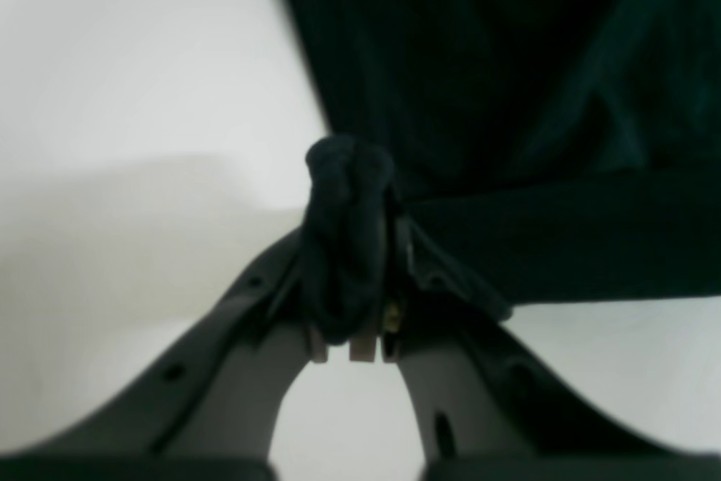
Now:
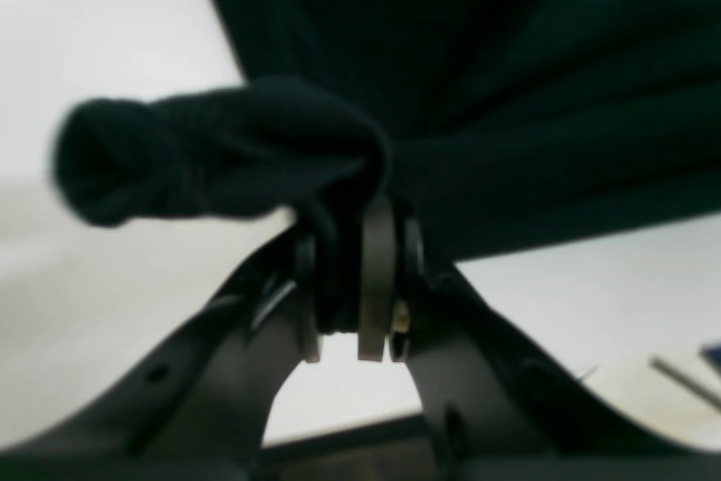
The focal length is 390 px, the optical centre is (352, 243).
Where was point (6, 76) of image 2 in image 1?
out of view
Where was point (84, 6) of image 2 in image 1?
[88, 152]
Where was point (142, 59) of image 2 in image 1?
[140, 210]
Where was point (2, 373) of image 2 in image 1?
out of view
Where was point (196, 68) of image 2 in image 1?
[197, 225]
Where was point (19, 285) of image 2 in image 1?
out of view
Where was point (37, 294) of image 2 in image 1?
out of view
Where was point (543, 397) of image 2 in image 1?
on the gripper
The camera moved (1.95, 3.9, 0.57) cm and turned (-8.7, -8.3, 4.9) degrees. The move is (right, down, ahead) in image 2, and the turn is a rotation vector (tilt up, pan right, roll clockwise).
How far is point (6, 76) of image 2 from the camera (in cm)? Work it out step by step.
Same point in image 1: out of view, so can't triangulate
Depth ≈ 14.6 cm
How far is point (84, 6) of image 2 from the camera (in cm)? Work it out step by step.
Same point in image 1: (88, 152)
Lens distortion: small
Without the rotation = (88, 152) rotated by (8.7, 8.3, -4.9) degrees = (146, 118)
Disparity in y = 118 - 6 = 112 px
Pixels from centre = 118 - 243 = -125 px
Depth = (focal length · move down - pixels from centre · move ahead) / disparity = (390 · 3.9 - (-125) · 0.57) / 112 = (1521 - (-71.25)) / 112 = 1592.25 / 112 = 14.2 cm
